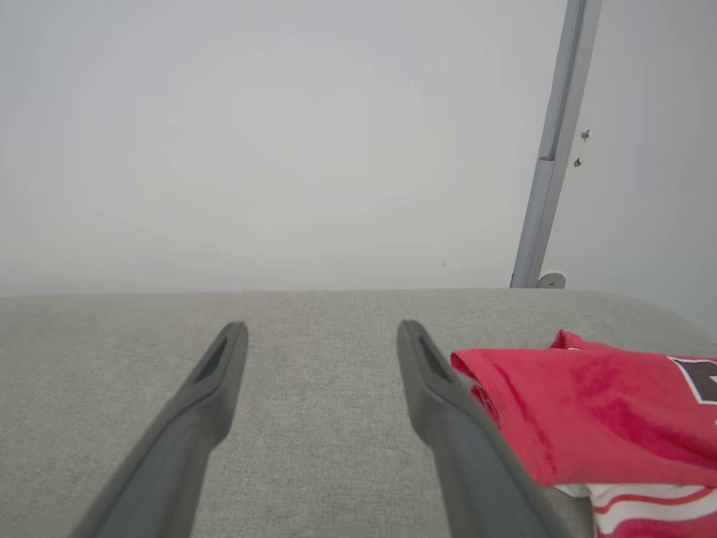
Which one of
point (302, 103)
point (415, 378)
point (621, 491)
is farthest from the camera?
point (302, 103)

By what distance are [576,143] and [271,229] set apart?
47.3 centimetres

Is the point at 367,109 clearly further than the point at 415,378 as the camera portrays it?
Yes

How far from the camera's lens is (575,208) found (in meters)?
0.627

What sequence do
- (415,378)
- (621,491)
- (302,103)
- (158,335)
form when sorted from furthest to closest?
1. (302,103)
2. (158,335)
3. (621,491)
4. (415,378)

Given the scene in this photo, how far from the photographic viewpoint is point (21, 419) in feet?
0.857

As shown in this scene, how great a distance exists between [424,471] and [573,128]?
53.8 cm

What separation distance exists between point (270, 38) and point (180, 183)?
23.6cm

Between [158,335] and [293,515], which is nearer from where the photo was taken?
[293,515]

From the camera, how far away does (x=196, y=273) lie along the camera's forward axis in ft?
1.936

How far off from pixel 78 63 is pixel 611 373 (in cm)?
65.2

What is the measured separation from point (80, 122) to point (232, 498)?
0.530m

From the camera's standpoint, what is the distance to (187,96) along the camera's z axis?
457 mm

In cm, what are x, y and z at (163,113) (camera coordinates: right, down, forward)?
(-26.3, -21.1, 46.5)

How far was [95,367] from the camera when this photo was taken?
1.027ft

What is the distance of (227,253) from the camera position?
57.4 cm

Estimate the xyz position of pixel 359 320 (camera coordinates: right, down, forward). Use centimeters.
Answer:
(0.0, 5.1, 37.2)

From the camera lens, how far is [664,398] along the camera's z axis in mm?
243

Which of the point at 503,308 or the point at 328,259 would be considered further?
the point at 328,259

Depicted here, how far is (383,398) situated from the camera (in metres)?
0.285

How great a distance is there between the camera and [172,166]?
0.502 meters

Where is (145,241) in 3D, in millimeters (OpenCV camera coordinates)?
(-348, -45, 560)

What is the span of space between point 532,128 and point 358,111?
0.227m
